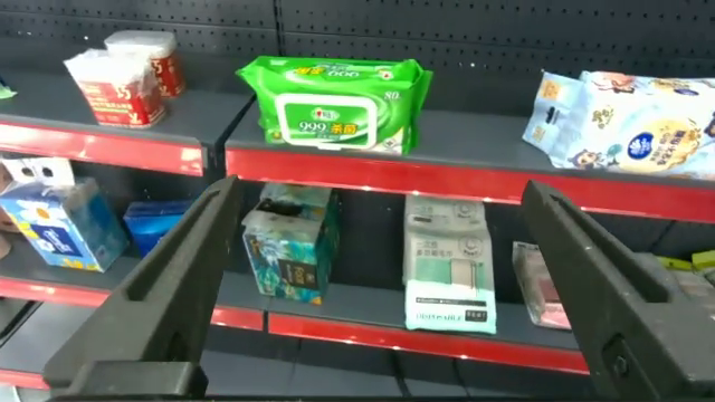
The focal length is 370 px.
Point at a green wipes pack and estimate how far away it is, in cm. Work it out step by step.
Location: (339, 104)
Opposite edges: (259, 102), (420, 107)
Span in pixels = sqrt((420 - 259)**2 + (107 - 102)**2) = 161 px
True span ~ 18.6 cm
Distance = focal length * true span / span in pixels = 370 * 18.6 / 161 = 42.7 cm
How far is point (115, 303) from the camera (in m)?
0.079
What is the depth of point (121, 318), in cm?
7.6
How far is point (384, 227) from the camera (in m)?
0.906
